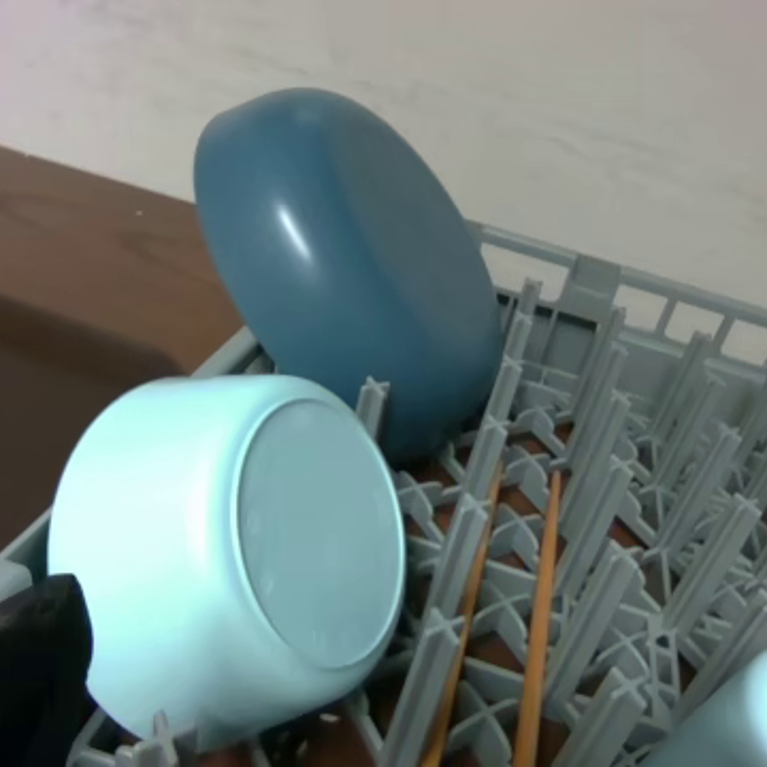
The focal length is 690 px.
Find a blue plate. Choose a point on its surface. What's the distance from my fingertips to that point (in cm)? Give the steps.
Where the fingertips would meet: at (448, 634), depth ≈ 9.5 cm
Blue plate: at (344, 252), depth ≈ 28.5 cm
Forward = object depth - fingertip depth = 28.5 - 9.5 = 19.0 cm
Right of the fingertips ≈ -4.3 cm
Down from the fingertips ≈ -8.7 cm
Straight-line distance = sqrt(forward^2 + right^2 + down^2) = sqrt(19.0^2 + (-4.3)^2 + (-8.7)^2) = 21.3 cm
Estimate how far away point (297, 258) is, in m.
0.28
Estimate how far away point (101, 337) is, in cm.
41.3
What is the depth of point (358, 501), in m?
0.23
